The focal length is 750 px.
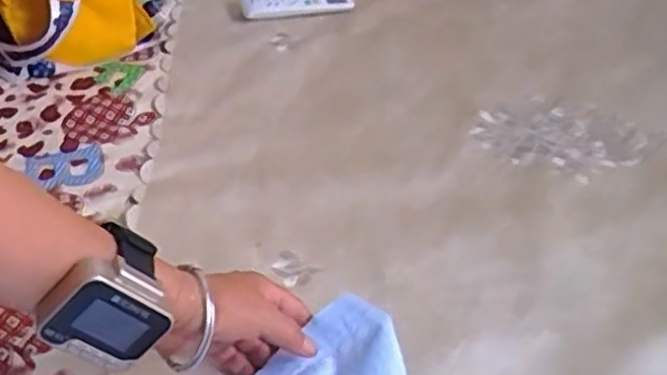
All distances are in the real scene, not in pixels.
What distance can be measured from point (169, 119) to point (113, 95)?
0.065 m

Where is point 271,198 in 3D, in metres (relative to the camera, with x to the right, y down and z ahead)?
(-0.059, 0.010, 0.694)

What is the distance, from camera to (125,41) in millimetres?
809

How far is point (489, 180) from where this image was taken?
28.07 inches

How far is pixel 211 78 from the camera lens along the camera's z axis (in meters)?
0.844

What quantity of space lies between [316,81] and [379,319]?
0.362 m

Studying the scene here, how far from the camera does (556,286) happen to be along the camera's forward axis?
614mm

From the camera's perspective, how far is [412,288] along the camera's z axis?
612 millimetres

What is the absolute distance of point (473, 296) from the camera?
607mm

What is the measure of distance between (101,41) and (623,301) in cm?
56.9

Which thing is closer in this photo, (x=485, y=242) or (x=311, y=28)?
(x=485, y=242)

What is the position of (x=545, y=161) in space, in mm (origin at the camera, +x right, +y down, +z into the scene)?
(190, -25, 734)

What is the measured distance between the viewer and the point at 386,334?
51.5cm

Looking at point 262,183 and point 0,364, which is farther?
point 262,183

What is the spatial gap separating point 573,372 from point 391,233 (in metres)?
0.182

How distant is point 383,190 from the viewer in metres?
0.699

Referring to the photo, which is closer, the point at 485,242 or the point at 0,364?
the point at 0,364

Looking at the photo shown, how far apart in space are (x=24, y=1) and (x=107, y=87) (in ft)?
0.401

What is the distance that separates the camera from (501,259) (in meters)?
0.636

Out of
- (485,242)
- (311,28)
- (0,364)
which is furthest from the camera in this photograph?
(311,28)

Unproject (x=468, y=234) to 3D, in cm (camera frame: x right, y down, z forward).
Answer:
(11.0, 3.9, 66.3)

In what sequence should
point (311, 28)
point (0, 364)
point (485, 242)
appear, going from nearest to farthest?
point (0, 364), point (485, 242), point (311, 28)

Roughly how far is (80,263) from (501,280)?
35.2 cm
